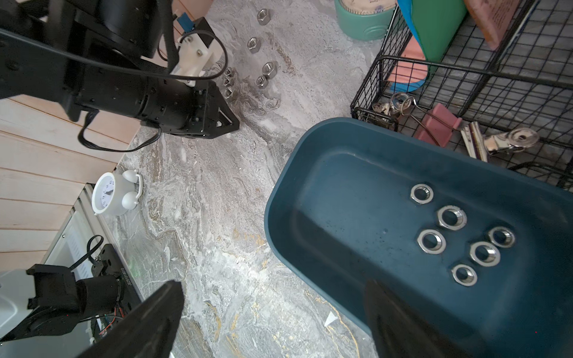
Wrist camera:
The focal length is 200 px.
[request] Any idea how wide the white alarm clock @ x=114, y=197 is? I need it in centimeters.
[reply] 11.5 cm
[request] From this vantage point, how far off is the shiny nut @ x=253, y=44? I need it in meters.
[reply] 0.396 m
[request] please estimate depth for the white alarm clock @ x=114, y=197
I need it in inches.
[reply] 16.5 in
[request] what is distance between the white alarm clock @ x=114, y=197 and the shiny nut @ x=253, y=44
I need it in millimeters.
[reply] 409 mm
